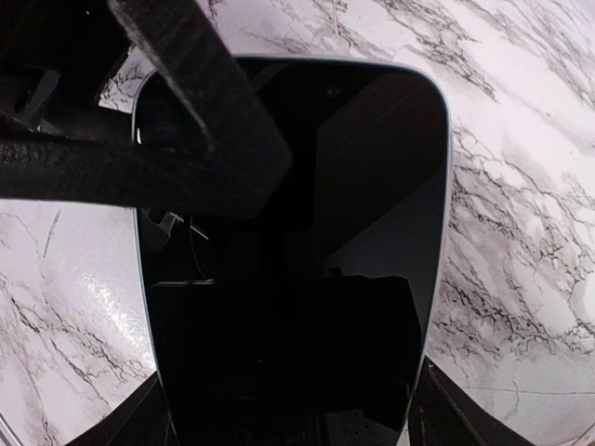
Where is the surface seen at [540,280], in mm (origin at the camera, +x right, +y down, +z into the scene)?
(155, 37, 154)

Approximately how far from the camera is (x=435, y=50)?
0.186 m

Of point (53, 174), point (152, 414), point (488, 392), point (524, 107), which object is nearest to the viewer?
point (53, 174)

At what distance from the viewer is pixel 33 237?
147mm

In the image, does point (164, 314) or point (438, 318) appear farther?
point (438, 318)

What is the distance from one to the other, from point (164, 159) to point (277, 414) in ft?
0.271

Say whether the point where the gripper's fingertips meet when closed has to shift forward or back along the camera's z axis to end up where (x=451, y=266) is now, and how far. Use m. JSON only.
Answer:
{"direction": "forward", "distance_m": 0.060}

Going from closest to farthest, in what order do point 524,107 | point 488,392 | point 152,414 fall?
point 152,414 < point 488,392 < point 524,107

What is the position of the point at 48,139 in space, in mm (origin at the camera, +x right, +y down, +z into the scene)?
(-40, -13, 42)

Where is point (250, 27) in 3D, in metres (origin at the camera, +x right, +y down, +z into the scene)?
(-0.026, -0.126, 0.182)

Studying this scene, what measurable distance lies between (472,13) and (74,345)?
366mm

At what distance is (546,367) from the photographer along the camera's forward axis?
14.2cm

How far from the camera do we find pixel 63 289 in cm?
14.2

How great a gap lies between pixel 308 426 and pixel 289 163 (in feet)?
0.276

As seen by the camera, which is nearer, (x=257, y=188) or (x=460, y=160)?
(x=257, y=188)

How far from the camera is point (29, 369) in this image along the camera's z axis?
0.129m

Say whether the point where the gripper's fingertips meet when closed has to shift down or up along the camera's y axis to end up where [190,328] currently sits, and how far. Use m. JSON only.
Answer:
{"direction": "up", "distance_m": 0.022}

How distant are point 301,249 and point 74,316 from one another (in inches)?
5.41

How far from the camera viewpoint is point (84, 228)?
14.9 cm

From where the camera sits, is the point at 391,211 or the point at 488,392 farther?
the point at 488,392

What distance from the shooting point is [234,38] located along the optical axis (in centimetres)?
17.9

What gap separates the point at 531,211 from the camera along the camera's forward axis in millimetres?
163

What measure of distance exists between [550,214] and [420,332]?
0.157 metres

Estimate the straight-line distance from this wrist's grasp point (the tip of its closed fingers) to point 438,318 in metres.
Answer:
0.092

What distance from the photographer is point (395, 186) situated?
0.261ft

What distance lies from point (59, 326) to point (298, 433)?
0.137 metres

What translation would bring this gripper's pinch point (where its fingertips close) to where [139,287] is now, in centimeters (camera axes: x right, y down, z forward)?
(-7.5, -1.9, 5.1)
